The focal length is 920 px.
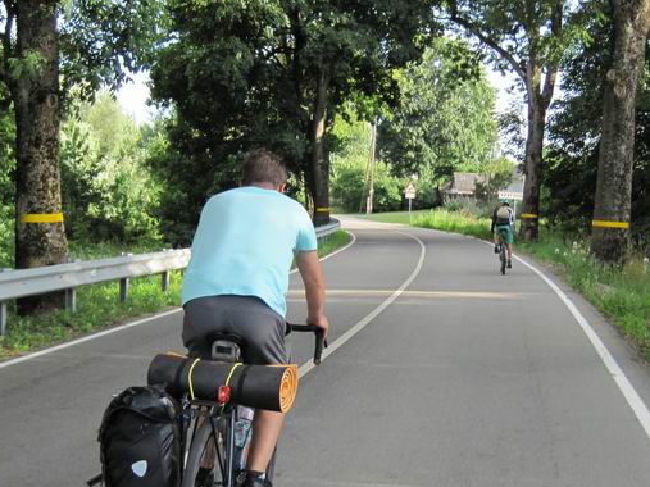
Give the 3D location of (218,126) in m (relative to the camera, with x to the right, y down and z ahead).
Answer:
(-4.01, -4.45, 35.70)

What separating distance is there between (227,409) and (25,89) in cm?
1016

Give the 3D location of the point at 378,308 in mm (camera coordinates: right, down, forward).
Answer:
(833, 1001, 14209)

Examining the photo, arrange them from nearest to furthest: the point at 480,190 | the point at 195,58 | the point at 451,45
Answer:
the point at 195,58
the point at 451,45
the point at 480,190

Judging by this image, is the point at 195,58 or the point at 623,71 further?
the point at 195,58

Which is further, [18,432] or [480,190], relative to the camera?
[480,190]

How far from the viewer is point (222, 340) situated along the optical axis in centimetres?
394

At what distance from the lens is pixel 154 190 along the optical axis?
116 feet

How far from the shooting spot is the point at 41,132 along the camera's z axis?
13.1m

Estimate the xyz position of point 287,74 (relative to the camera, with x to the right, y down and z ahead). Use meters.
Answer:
(-1.39, -6.42, 35.66)

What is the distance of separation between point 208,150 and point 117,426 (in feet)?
111

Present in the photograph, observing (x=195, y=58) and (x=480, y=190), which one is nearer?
(x=195, y=58)

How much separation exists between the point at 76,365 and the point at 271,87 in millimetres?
26462

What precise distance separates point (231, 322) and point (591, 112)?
33.3 meters

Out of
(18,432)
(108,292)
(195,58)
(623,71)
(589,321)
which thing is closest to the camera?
(18,432)

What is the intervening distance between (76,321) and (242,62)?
18.8m

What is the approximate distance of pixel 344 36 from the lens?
99.4 ft

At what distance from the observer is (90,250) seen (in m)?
26.8

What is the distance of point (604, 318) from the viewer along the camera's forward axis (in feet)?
43.9

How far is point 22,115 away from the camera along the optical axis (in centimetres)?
1307

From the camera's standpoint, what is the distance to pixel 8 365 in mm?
9421

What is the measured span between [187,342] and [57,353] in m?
6.58

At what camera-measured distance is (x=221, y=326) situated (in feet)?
13.0
